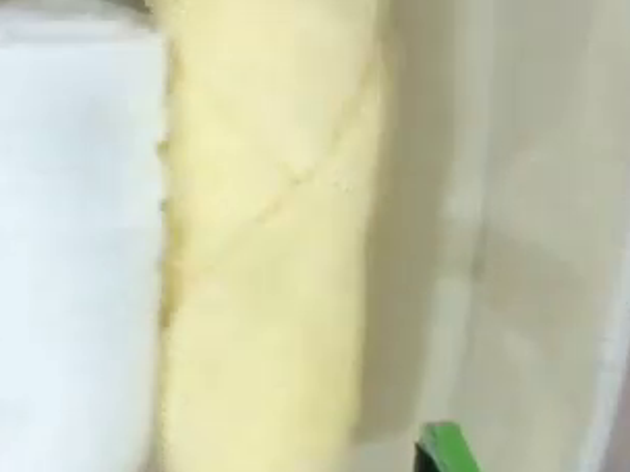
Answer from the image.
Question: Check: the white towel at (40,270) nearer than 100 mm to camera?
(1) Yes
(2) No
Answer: 2

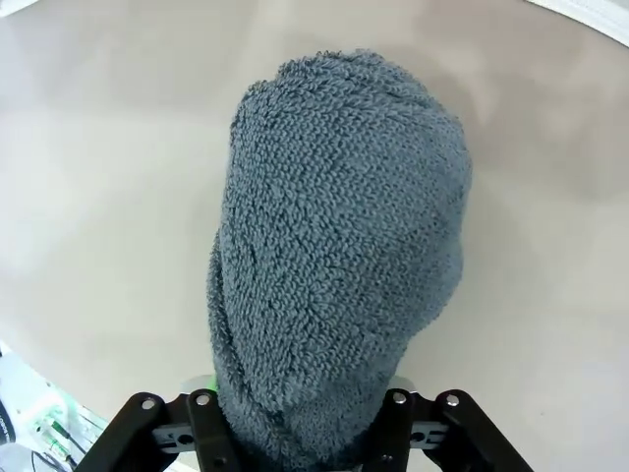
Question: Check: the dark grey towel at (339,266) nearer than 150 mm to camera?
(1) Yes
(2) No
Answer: 1

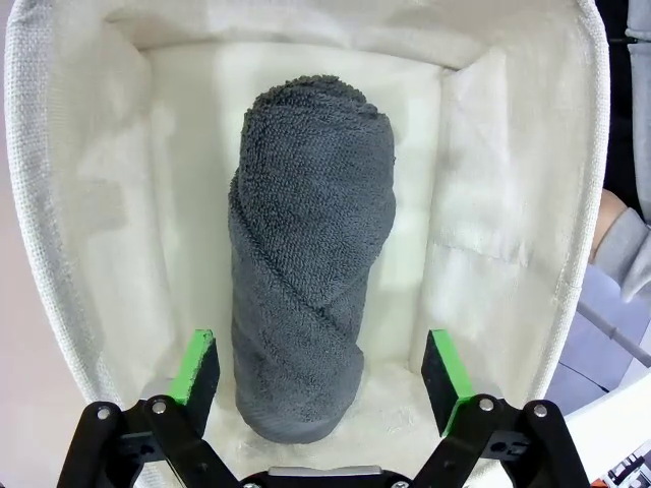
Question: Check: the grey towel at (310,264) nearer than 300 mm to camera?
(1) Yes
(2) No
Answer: 1

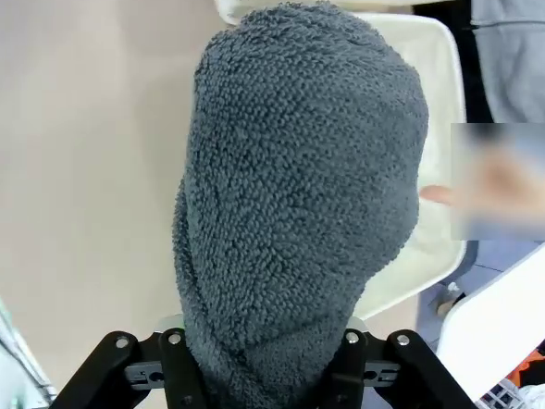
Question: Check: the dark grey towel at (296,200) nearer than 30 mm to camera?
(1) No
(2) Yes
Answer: 1

